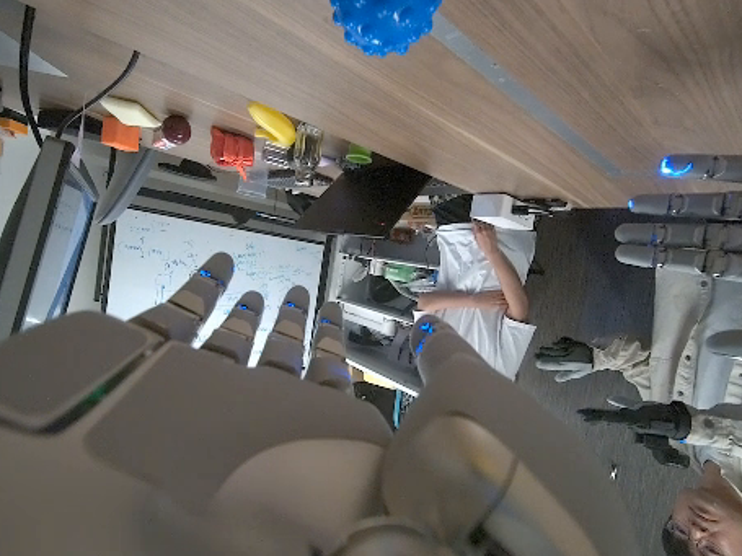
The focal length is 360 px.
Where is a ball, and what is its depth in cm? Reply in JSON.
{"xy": [388, 12], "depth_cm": 17.8}
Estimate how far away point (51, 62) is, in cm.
55.0
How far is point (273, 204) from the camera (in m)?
2.083
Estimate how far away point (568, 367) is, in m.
1.299
